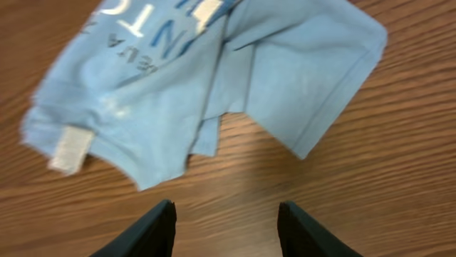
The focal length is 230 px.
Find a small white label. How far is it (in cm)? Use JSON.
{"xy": [65, 163], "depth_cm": 24.8}
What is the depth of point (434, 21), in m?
0.204
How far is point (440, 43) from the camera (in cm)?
20.4
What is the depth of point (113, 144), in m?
0.259
